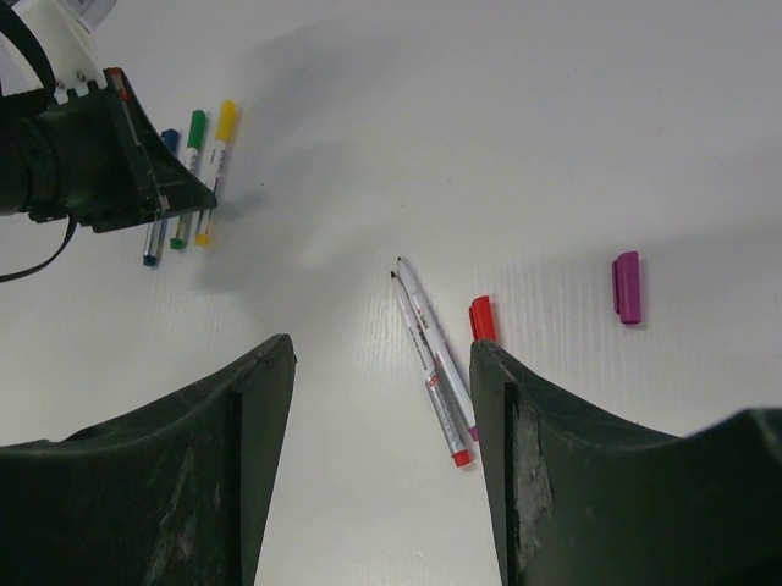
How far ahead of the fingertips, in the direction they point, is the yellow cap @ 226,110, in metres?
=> The yellow cap @ 226,110 lies ahead of the gripper tips, along the gripper axis, by 0.328 m.
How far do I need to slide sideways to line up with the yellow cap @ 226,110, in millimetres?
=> Relative to the jaws, the side-to-side position of the yellow cap @ 226,110 is 159 mm to the left.
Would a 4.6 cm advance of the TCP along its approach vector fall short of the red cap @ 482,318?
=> Yes.
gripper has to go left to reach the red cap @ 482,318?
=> No.
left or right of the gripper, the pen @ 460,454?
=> Relative to the gripper, the pen @ 460,454 is on the right.
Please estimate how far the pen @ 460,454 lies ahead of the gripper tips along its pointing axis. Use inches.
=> Depth-wise, along the approach, the pen @ 460,454 lies in front of the fingers by 0.8 in.
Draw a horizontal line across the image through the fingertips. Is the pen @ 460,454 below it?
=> Yes.
